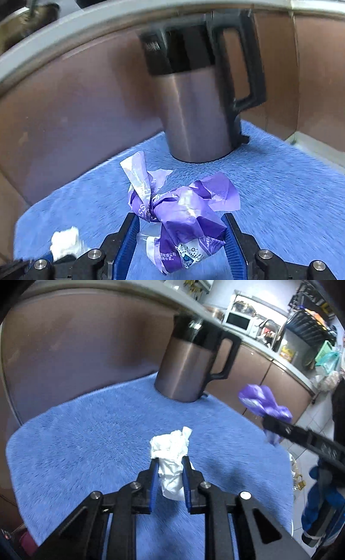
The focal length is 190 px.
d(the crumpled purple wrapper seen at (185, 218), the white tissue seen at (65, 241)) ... 0.160m
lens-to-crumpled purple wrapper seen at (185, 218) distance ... 0.093m
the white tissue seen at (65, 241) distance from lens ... 0.163m
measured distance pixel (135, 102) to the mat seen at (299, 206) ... 0.392m
